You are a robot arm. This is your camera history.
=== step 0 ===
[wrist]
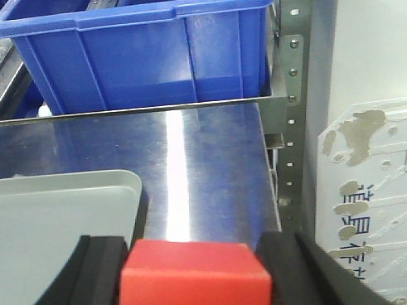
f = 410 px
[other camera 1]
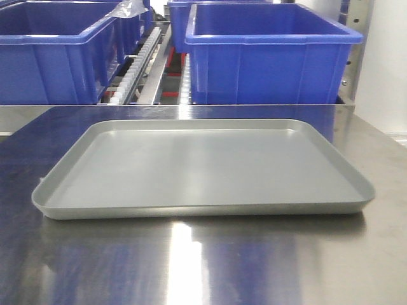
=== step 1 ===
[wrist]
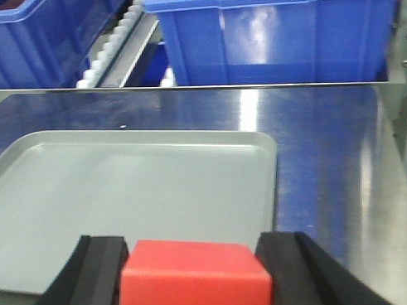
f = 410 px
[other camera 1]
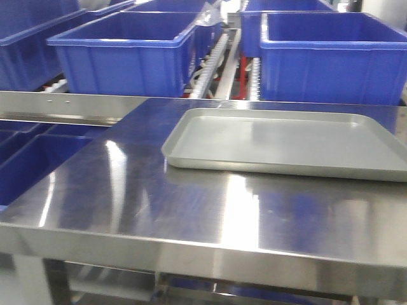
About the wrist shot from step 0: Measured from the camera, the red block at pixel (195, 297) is 3.3 inches away.
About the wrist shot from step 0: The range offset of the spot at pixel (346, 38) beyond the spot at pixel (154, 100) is 4.9 inches.
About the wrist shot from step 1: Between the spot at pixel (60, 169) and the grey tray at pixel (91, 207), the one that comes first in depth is the grey tray at pixel (91, 207).
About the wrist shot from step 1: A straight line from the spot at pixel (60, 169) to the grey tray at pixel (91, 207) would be 4.0 inches long.
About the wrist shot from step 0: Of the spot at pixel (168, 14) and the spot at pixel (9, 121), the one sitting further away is the spot at pixel (9, 121).
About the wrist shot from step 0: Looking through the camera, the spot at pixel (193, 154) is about 18.9 inches away.
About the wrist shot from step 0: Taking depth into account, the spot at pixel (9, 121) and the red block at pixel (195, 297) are 23.0 inches apart.
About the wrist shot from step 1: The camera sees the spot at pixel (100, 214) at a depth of 17.9 inches.
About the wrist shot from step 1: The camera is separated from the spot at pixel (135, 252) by 3.8 inches.
